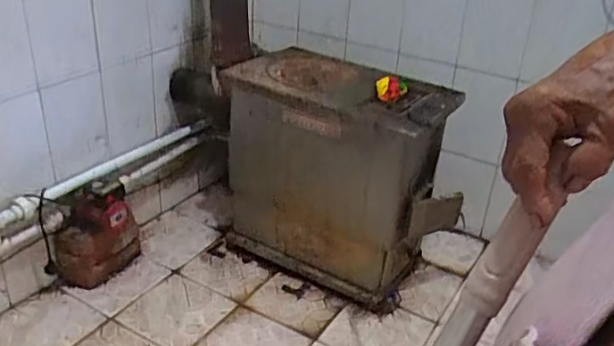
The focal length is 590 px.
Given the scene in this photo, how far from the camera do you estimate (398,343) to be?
62.67 inches

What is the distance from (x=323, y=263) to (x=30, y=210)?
2.626 ft

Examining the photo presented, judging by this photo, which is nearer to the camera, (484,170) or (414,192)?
(414,192)

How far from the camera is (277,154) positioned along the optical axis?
169.4cm

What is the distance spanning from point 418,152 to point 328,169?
10.30 inches

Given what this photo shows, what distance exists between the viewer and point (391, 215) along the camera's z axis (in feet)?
5.568

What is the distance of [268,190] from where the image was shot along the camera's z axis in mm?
1769

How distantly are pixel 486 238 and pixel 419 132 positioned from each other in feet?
2.332

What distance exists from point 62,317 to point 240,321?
47.8cm

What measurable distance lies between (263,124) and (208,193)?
560 mm

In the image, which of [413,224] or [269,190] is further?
[269,190]

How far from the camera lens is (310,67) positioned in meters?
1.670

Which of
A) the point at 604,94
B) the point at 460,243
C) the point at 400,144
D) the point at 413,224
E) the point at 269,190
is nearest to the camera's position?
the point at 604,94

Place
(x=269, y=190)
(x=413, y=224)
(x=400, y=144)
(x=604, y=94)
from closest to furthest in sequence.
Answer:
1. (x=604, y=94)
2. (x=400, y=144)
3. (x=413, y=224)
4. (x=269, y=190)

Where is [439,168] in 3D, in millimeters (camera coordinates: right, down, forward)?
(419, -16, 1883)

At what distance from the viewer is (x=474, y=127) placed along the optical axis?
1902 mm

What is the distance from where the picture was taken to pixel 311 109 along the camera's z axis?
1.495 m

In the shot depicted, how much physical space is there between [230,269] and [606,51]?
5.087 feet

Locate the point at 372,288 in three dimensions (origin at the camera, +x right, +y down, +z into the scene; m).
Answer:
(0.190, 0.334, 1.720)

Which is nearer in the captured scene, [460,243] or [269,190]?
[269,190]

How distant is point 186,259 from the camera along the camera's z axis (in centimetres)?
184.7

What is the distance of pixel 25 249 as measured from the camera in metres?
1.541

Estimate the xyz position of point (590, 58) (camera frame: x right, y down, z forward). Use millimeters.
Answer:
(182, -74, 383)
